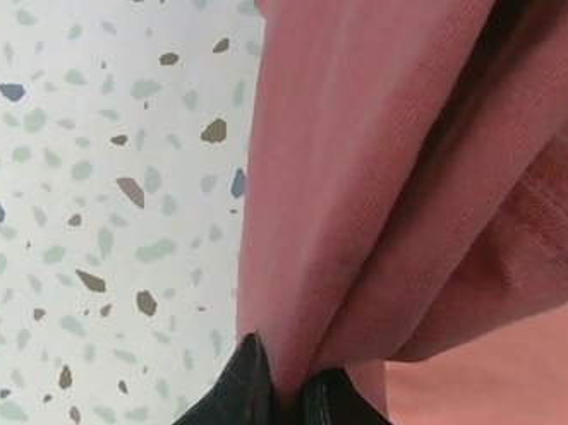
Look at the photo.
**Question:** Give me the range from the camera to the point at column 136, row 395. Tell me briefly.
**Answer:** Approximately 19.2 inches.

**Question:** Check: the point at column 84, row 167 nearer than 7.9 inches to camera? Yes or no?
**Answer:** No.

**Question:** Depth of the point at column 388, row 276 from the viewer? Answer in a sentence.
**Answer:** I'd estimate 4.5 inches.

